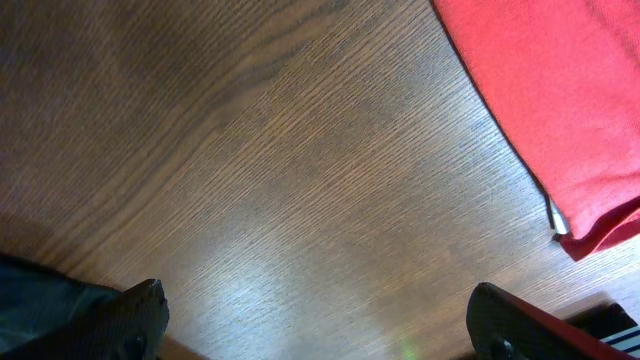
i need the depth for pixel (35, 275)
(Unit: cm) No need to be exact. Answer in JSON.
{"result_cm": 26}
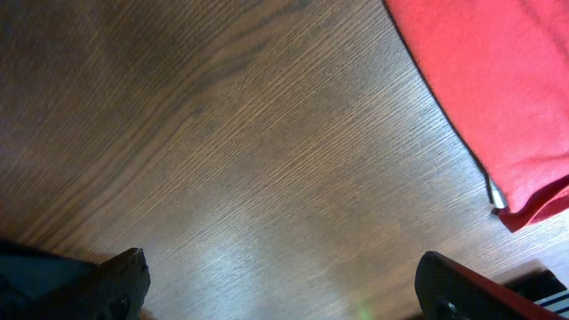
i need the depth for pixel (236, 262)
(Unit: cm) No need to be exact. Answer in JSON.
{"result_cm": 27}
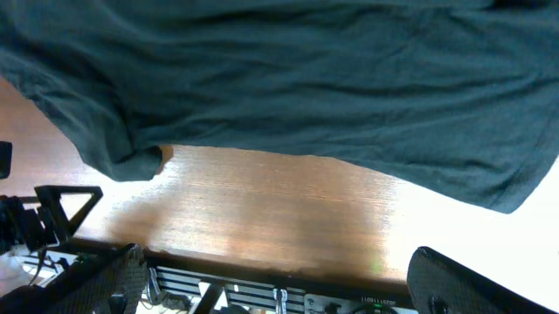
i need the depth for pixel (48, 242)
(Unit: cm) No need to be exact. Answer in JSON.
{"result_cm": 32}
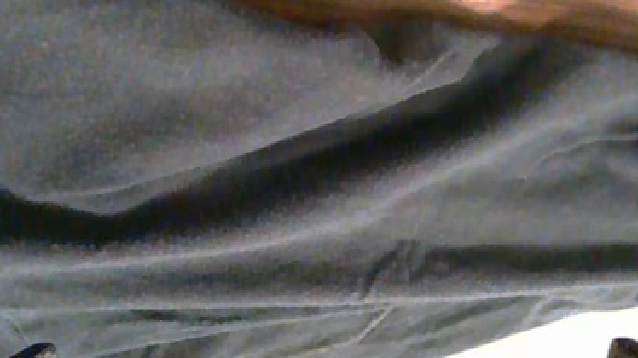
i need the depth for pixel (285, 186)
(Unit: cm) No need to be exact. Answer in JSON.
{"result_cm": 18}
